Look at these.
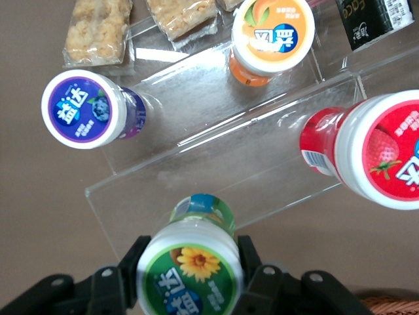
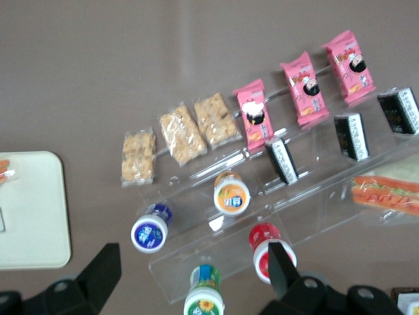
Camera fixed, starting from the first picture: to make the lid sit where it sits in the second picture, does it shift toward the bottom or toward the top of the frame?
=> toward the bottom
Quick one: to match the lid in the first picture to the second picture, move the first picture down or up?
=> down
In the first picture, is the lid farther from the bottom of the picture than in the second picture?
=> yes
